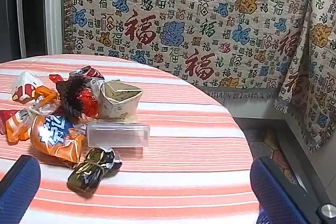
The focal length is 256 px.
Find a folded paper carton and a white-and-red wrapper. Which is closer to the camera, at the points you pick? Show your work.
Folded paper carton: pixel (120, 103), depth ~ 38.5 cm
White-and-red wrapper: pixel (25, 87), depth ~ 47.2 cm
Comparison: 38.5 < 47.2
Answer: folded paper carton
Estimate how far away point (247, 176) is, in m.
0.351
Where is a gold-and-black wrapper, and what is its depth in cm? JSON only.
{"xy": [91, 170], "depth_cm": 30.1}
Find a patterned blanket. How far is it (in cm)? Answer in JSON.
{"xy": [190, 18], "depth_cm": 90.3}
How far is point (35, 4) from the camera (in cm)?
83.5
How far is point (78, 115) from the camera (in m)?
0.366
